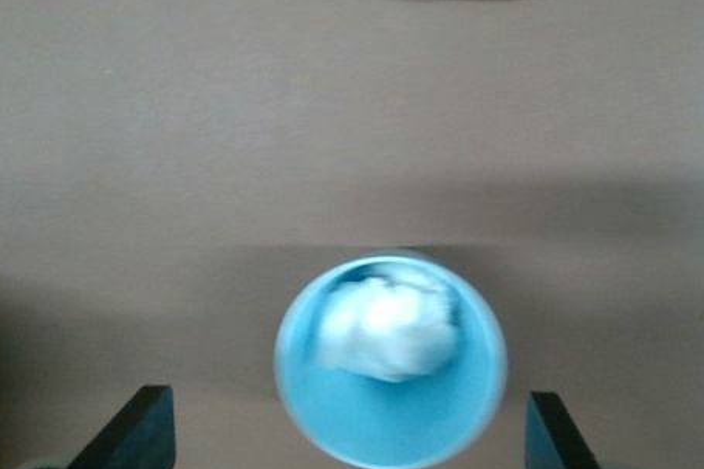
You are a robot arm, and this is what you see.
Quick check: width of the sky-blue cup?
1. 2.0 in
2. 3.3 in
2

